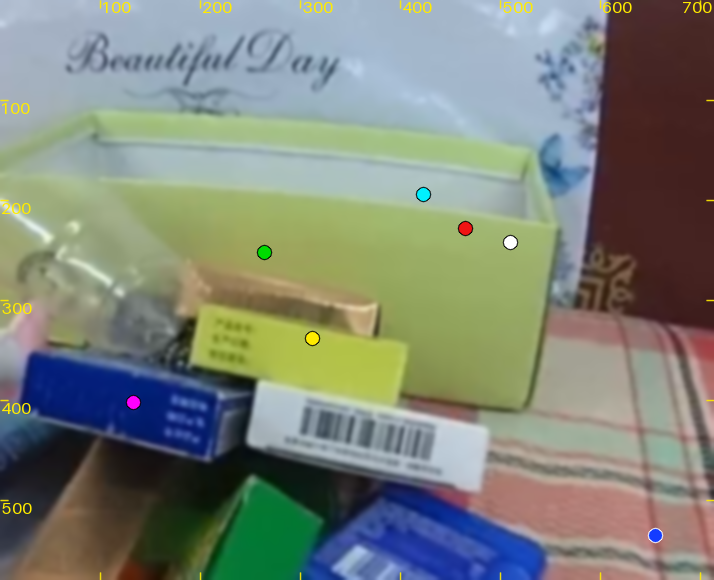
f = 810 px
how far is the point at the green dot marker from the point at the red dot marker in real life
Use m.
around 0.084 m
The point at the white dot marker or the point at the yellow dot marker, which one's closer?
the point at the yellow dot marker
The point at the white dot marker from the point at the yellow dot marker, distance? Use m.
around 0.117 m
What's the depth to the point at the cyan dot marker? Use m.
around 0.487 m
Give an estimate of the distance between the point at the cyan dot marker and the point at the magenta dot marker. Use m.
around 0.311 m
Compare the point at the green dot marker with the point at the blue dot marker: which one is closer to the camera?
the point at the blue dot marker
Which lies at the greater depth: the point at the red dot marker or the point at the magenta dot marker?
the point at the red dot marker
